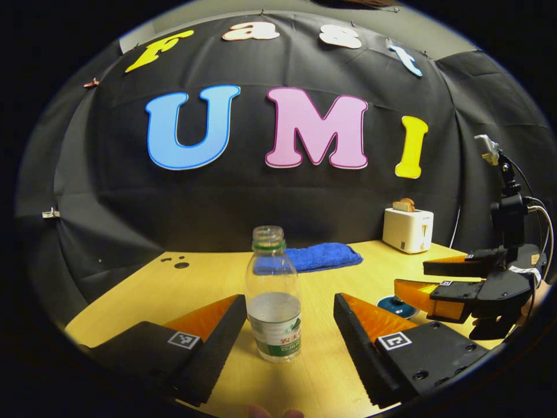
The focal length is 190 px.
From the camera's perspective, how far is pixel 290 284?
0.536 ft

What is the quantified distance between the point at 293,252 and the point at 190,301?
0.365 metres

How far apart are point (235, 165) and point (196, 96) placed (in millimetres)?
304

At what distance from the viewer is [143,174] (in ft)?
1.617

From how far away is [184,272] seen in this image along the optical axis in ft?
1.596

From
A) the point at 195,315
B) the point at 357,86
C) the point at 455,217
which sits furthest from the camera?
the point at 455,217

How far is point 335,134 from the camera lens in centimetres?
54.8

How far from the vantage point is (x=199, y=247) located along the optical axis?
2.044ft

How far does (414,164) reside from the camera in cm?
61.4

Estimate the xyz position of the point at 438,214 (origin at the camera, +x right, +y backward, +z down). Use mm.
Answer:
(783, -674, 26)

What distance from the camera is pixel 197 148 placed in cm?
49.4

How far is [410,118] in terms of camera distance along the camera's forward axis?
0.550m

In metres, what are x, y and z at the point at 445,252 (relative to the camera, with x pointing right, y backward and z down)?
(0.629, -0.483, 0.188)

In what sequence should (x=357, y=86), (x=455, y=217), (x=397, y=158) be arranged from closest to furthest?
(x=357, y=86) → (x=397, y=158) → (x=455, y=217)

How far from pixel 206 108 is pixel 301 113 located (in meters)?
0.296

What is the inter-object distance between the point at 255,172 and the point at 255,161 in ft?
0.124

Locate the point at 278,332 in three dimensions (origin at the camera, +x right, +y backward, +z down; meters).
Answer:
(-0.003, -0.159, 0.148)

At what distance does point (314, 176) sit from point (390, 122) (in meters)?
0.409

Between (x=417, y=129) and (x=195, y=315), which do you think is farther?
(x=417, y=129)

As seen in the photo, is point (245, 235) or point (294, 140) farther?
point (245, 235)

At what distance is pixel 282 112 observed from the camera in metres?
0.505

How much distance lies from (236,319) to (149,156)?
0.600 m
